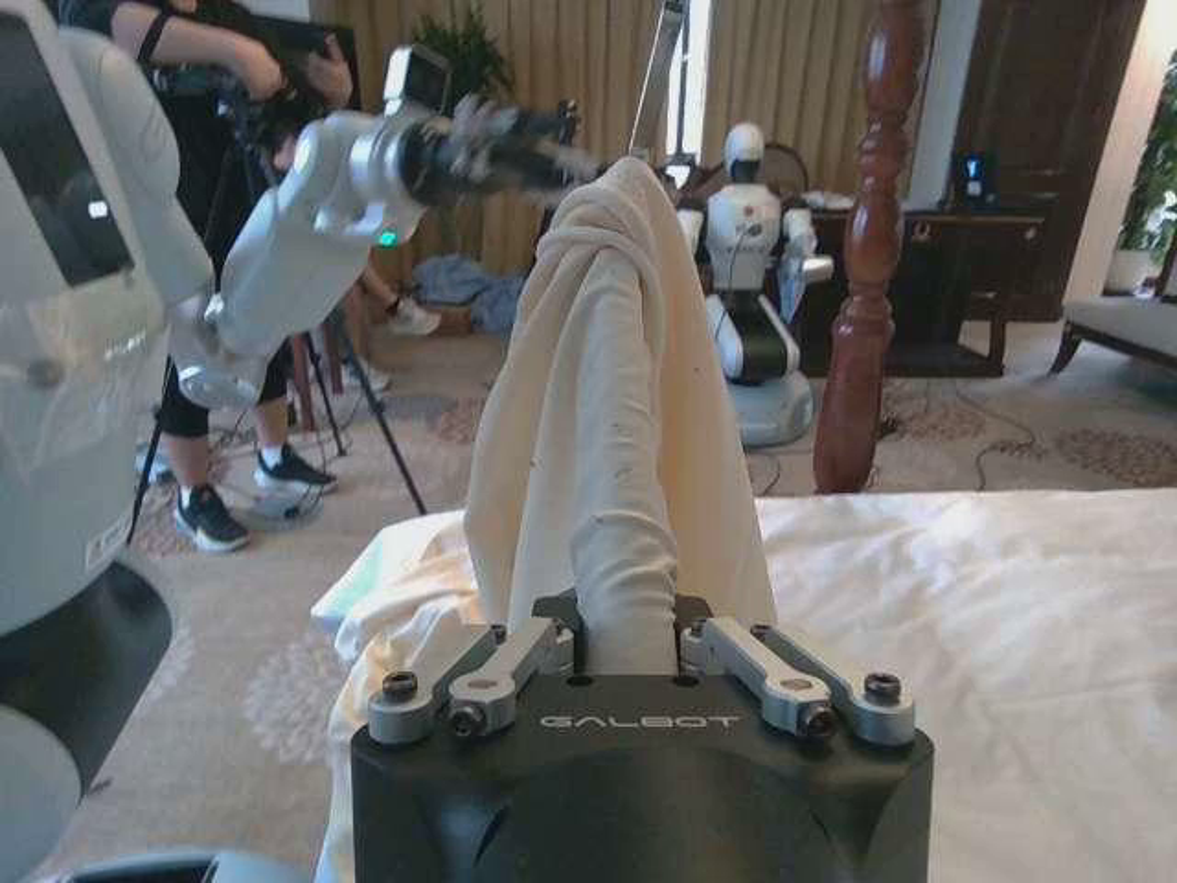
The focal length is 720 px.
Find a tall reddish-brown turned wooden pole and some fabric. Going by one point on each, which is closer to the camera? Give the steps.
Tall reddish-brown turned wooden pole: pixel (848, 424), depth ~ 113.0 cm
Fabric: pixel (1019, 607), depth ~ 77.7 cm
Depths: 77.7 < 113.0
Closer: fabric
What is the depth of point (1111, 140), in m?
4.428
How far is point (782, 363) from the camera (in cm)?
266.1
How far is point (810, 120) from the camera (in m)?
5.002
